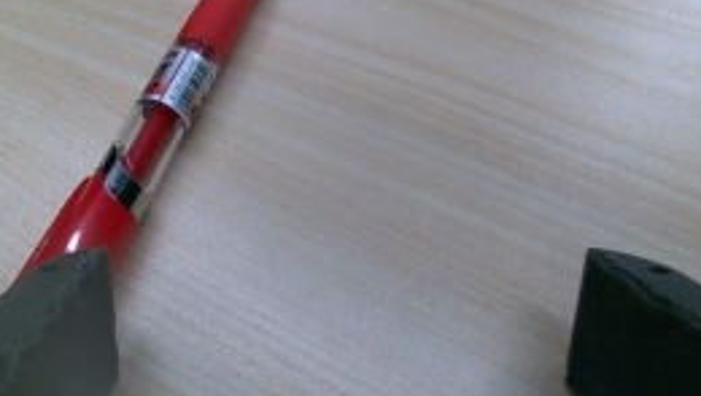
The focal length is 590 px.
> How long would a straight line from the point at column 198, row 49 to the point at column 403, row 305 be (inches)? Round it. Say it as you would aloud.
Three inches
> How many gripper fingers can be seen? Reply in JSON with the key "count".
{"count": 2}
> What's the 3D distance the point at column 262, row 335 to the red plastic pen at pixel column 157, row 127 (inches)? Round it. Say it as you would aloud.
Two inches
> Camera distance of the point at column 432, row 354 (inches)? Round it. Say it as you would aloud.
Four inches
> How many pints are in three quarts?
Six pints
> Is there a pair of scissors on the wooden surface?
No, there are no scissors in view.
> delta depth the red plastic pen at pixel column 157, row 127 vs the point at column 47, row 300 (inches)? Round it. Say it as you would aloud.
Two inches
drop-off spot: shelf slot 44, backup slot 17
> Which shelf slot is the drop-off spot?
Slot 44
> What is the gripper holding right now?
The gripper isn't holding anything; its jaws are open.
